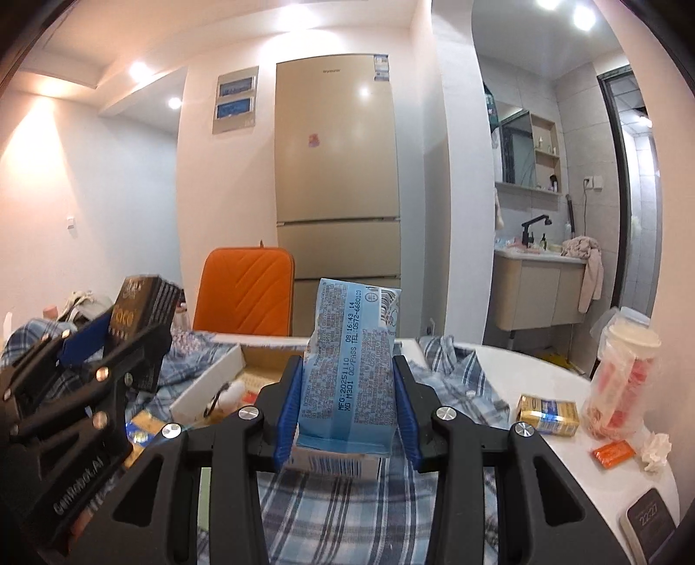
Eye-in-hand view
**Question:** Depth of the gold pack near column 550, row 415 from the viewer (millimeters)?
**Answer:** That's 225 mm.

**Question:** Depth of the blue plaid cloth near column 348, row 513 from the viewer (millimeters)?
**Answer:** That's 174 mm.

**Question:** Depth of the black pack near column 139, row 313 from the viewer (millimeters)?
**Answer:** That's 110 mm.

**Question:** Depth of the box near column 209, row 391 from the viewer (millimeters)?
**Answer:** That's 315 mm.

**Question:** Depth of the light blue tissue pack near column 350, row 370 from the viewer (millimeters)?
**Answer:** That's 101 mm.

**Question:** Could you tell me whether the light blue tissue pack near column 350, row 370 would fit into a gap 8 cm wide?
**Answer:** Yes.

